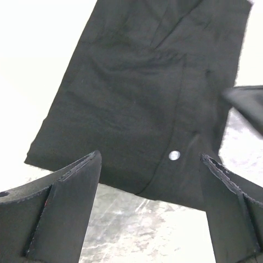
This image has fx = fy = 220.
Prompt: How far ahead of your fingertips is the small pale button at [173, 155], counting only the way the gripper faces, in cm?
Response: 7.3 cm.

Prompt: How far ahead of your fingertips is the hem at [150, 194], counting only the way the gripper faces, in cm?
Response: 3.2 cm.

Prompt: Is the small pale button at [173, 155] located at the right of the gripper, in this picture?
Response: Yes.

